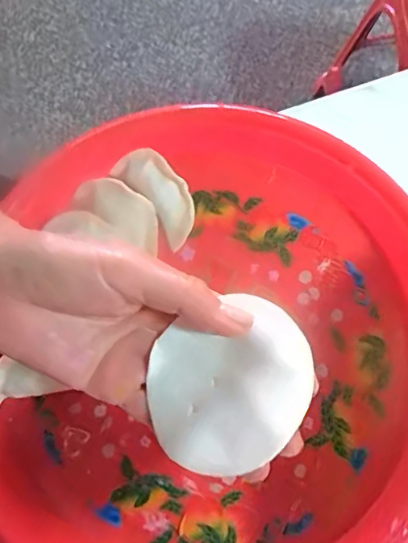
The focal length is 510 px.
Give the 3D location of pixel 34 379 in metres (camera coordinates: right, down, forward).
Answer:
(-0.104, 0.066, 0.319)

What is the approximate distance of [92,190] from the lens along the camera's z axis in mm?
341

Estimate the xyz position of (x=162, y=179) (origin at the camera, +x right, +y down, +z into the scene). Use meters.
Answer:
(-0.028, -0.063, 0.346)

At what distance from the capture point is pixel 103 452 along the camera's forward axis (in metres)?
0.329

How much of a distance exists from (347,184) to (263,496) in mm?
210

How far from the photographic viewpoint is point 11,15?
1112 millimetres

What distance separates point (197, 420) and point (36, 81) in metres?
1.046

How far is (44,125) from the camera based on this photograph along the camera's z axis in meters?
1.084

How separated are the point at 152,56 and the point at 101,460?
99.3 centimetres

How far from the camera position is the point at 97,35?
3.668 ft

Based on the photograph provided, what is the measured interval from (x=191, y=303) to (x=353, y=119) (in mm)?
250

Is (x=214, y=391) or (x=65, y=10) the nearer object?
(x=214, y=391)

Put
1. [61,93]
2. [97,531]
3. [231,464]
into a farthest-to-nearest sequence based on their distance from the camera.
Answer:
1. [61,93]
2. [97,531]
3. [231,464]

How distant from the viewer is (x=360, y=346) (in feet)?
1.135

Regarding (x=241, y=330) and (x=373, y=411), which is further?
(x=373, y=411)

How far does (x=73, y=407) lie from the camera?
0.333 m

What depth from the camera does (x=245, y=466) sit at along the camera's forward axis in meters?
0.214

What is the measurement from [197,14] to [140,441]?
1066 millimetres

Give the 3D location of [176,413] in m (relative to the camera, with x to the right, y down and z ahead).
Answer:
(-0.012, 0.063, 0.232)

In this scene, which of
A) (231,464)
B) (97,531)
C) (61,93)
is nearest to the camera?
(231,464)

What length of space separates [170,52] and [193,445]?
106.3 cm

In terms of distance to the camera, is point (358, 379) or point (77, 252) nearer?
point (77, 252)

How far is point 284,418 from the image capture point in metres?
0.217
